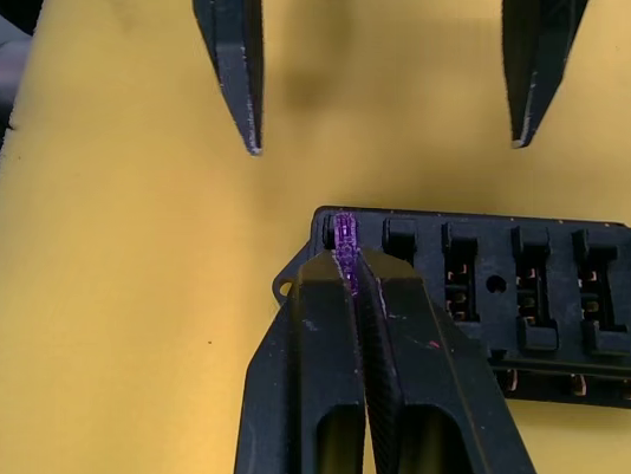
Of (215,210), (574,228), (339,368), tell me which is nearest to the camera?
(339,368)

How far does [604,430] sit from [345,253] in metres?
0.095

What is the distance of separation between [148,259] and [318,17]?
0.111 meters

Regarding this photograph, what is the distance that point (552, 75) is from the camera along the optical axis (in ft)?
0.391

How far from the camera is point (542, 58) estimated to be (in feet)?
0.385

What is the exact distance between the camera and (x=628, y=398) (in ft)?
0.400

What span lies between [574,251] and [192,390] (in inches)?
4.44

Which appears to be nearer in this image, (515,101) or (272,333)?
(272,333)

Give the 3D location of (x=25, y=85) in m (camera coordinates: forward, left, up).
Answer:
(0.172, 0.112, 0.058)

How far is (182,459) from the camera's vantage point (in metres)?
0.131

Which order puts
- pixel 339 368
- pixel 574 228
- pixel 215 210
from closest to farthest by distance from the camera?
pixel 339 368 → pixel 574 228 → pixel 215 210

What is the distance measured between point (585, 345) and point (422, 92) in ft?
0.320

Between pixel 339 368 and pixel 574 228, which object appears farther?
pixel 574 228

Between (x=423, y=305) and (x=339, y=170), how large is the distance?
0.295 feet

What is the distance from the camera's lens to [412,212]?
138mm

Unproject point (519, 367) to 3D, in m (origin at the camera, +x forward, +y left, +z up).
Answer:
(0.115, -0.050, -0.032)

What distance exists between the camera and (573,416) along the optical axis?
0.132 m

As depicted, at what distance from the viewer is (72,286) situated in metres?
0.147

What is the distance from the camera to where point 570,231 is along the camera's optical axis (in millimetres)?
121

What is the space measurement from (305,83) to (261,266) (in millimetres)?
70

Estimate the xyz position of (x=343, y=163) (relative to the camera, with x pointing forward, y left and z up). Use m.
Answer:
(0.157, -0.009, 0.025)

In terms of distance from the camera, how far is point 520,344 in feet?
0.368
